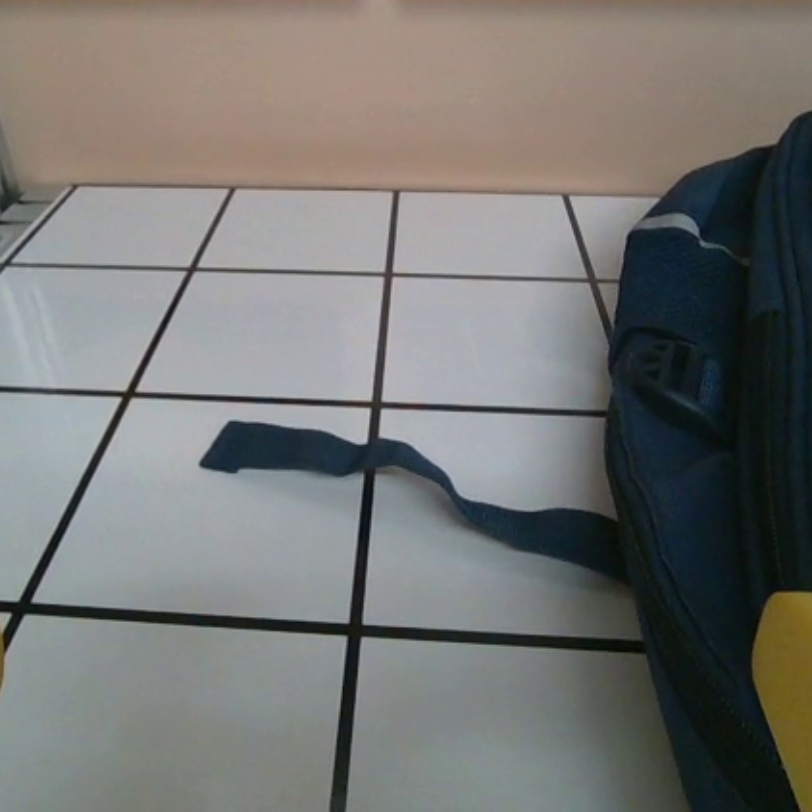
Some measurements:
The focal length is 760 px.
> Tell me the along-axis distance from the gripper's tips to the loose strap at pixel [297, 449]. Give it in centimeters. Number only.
16.4
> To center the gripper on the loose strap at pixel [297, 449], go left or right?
left
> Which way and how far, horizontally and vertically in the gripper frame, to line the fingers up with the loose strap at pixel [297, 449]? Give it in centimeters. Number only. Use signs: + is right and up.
(-2.6, -8.2)
